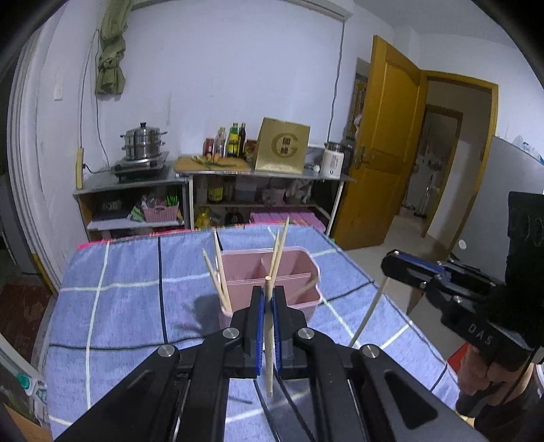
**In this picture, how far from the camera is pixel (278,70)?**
roughly 1.20 metres

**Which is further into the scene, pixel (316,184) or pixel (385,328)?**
pixel (316,184)

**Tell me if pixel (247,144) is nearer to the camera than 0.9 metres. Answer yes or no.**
no

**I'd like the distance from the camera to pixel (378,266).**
roughly 1.77 metres

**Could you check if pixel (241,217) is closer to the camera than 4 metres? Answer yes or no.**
yes

